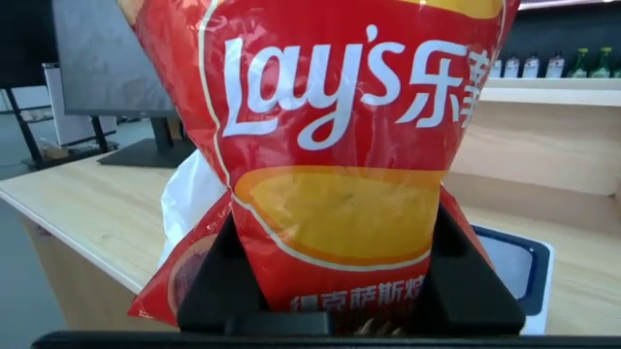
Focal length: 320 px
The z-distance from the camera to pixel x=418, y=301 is 7.7 cm.
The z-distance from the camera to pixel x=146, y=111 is 72.3 cm.
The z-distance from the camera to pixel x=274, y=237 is 6.4 cm.
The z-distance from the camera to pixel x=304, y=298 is 6.9 cm.
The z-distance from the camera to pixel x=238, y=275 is 7.5 cm.
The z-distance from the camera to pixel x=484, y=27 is 6.2 cm.
